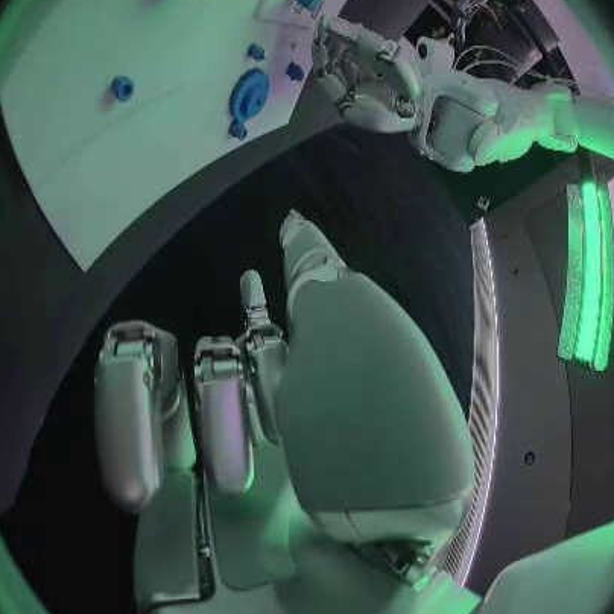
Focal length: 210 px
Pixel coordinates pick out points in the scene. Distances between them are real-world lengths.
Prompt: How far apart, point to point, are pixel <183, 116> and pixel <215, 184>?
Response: 165 mm.

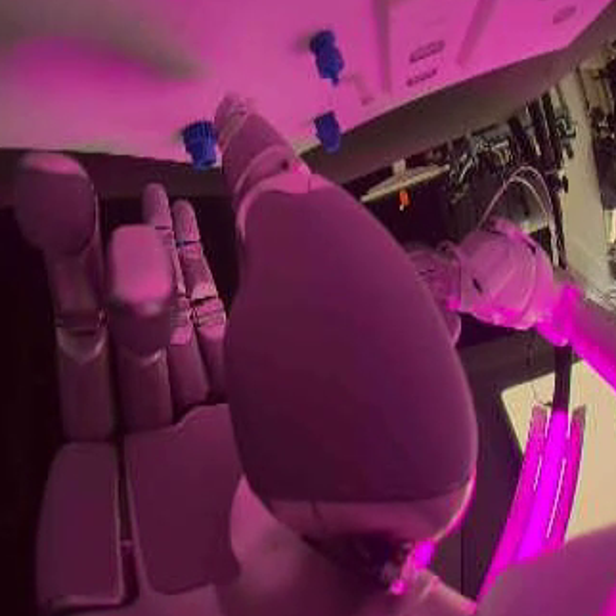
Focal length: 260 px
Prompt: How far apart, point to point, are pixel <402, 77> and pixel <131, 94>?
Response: 190 mm.

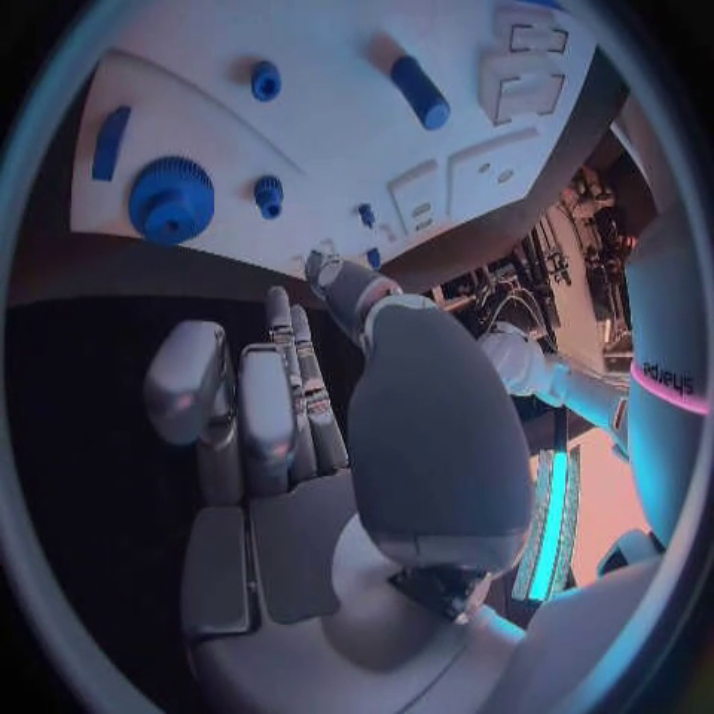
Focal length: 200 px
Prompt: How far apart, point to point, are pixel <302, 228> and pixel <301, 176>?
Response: 63 mm.

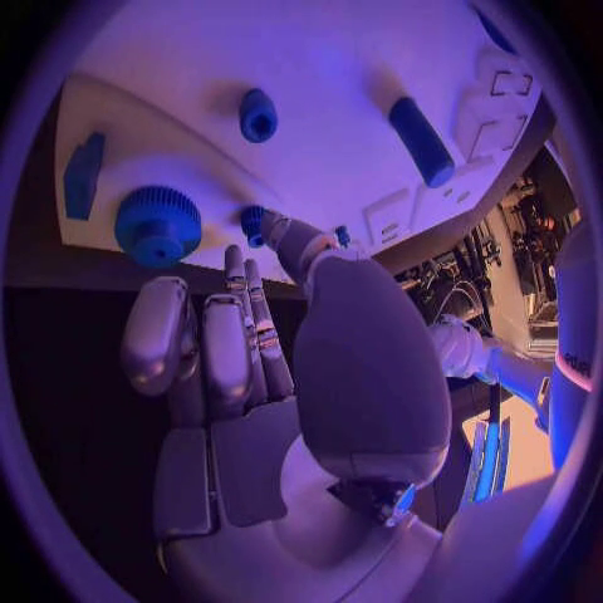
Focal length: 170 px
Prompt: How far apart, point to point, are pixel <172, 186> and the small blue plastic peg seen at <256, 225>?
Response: 59 mm.

